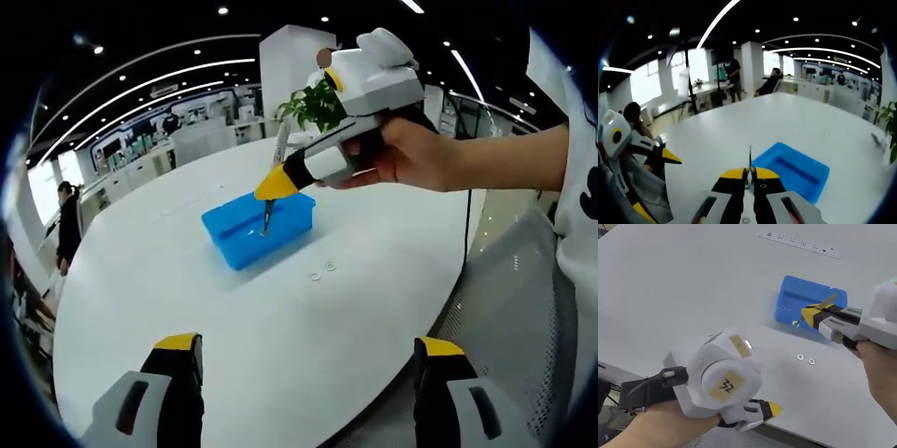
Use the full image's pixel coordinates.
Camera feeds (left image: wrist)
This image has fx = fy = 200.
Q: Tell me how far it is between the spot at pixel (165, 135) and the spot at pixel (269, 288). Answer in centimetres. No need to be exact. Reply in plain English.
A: The distance is about 545 cm.
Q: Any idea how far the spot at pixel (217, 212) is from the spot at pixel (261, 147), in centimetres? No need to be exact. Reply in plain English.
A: I get 69 cm.
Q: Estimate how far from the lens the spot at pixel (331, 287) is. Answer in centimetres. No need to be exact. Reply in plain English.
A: The spot at pixel (331, 287) sits about 26 cm away.
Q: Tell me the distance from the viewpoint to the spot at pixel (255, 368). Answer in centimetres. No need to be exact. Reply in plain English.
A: Roughly 17 cm.
